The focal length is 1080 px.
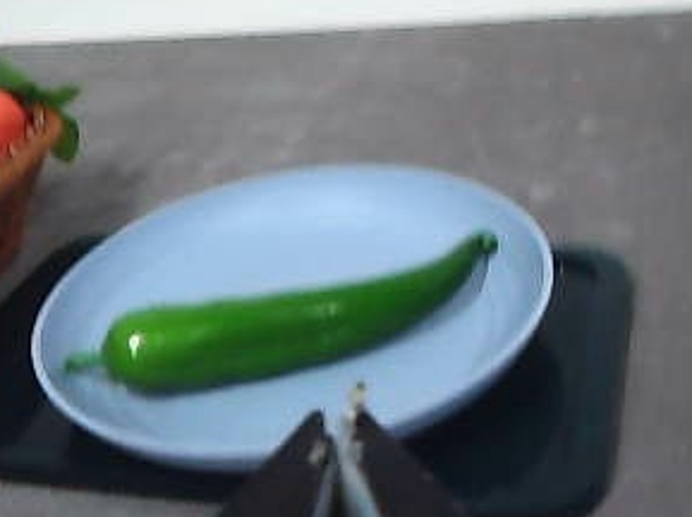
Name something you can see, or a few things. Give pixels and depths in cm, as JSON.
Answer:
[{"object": "pepper", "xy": [283, 324], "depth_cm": 39.2}]

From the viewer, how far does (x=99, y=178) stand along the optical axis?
603mm

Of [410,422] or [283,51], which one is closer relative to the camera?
[410,422]

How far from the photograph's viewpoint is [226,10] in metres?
0.79

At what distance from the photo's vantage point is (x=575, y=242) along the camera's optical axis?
46.8cm

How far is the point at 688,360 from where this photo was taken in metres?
0.39

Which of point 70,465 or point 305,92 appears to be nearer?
point 70,465

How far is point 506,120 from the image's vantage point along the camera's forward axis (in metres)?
0.59

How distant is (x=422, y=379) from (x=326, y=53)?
15.56 inches

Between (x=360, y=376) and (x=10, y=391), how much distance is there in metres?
0.14

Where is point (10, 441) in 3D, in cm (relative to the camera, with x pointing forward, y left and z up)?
(39.4, 12.2, -6.7)

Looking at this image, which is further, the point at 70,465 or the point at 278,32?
the point at 278,32

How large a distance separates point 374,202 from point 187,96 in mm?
259

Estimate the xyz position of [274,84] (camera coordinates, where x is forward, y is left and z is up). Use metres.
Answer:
(0.696, 0.047, 0.113)

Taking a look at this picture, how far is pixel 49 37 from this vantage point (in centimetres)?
84.5

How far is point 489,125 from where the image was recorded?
0.59 m

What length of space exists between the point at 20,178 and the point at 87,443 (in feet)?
0.52

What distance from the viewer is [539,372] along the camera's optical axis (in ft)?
1.27
